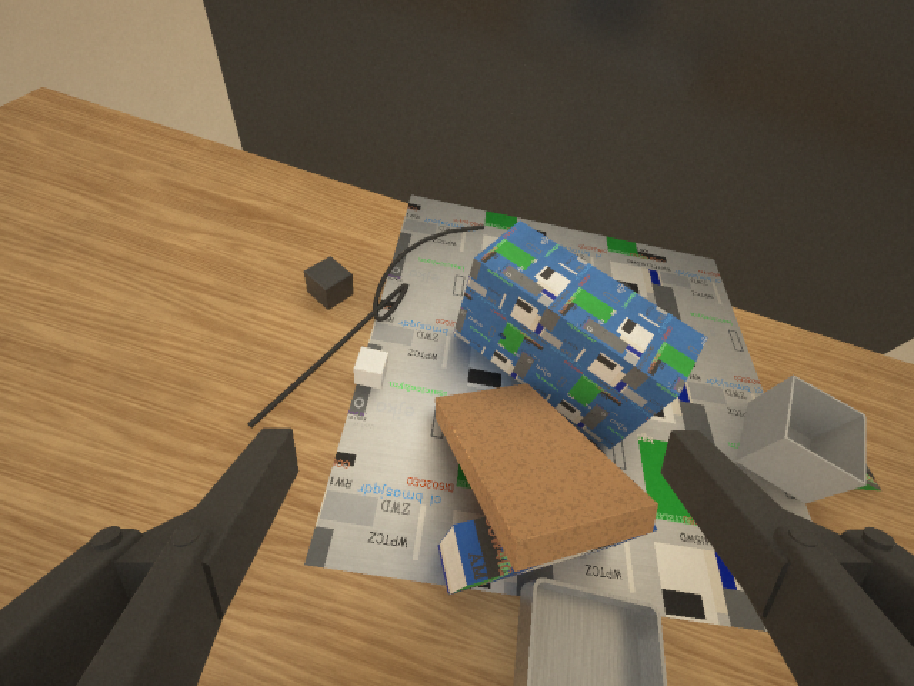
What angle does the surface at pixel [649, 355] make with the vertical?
approx. 90 deg
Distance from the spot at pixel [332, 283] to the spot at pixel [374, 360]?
approx. 9 cm
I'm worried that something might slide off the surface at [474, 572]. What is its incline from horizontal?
approx. 1 deg
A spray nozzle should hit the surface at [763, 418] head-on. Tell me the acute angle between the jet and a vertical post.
approx. 90 deg
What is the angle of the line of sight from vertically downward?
approx. 36 deg
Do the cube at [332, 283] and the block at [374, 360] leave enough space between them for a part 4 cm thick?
yes
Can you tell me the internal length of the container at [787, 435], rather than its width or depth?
approx. 7 cm
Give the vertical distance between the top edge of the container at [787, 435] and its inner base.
approx. 6 cm
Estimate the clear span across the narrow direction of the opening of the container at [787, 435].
approx. 6 cm
